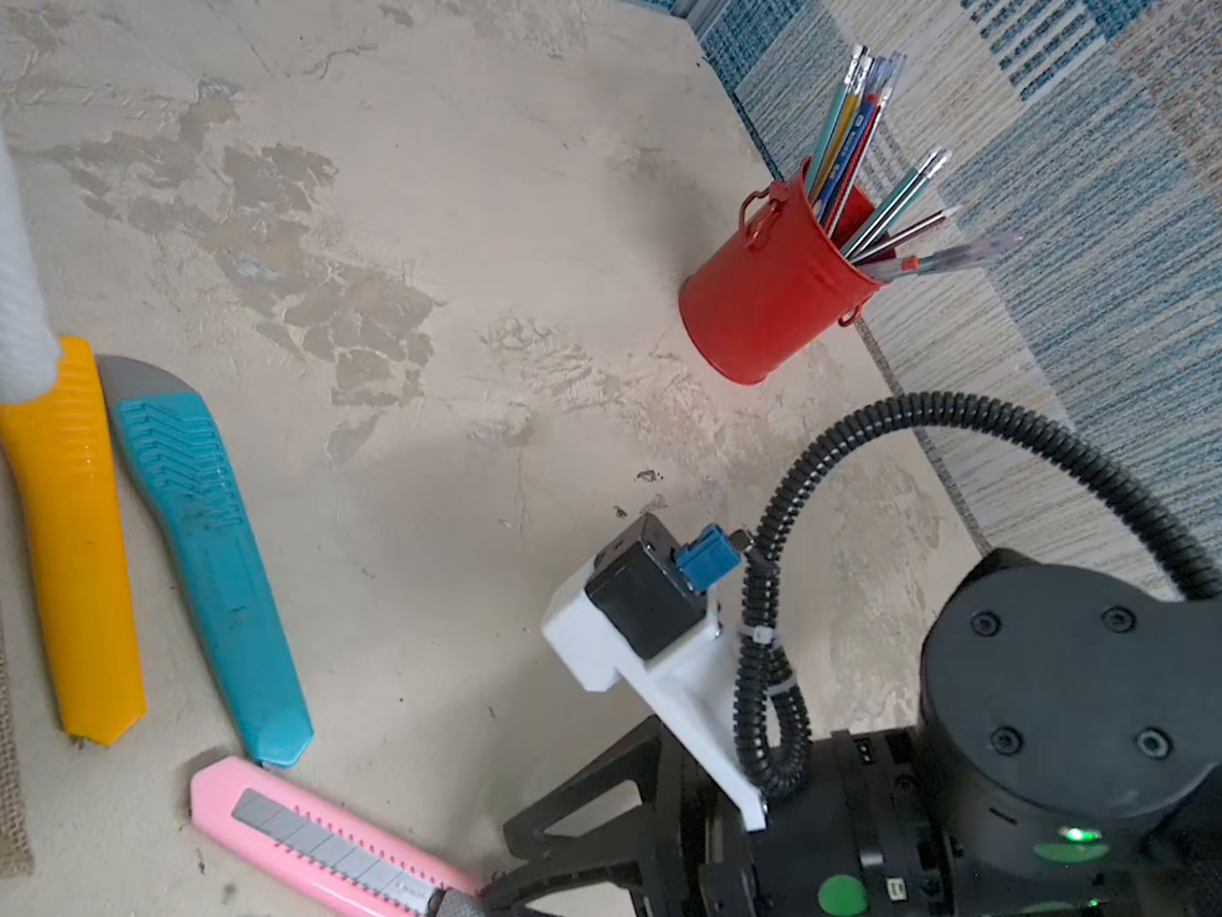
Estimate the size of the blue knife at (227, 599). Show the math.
Real size ≈ 15.8 cm
Opposite edges: (139, 361), (289, 765)
Apparent size = √((289 - 139)² + (765 - 361)²) = 431 px
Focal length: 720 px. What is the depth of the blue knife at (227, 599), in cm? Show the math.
Distance from the camera = focal length · real size / apparent size = 720 · 15.8 / 431 = 26.4 cm
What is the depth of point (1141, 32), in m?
0.539
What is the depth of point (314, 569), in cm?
30.0
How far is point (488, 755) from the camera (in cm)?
31.6
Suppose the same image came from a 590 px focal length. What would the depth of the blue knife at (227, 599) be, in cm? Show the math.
Distance from the camera = focal length · real size / apparent size = 590 · 15.8 / 431 = 21.6 cm
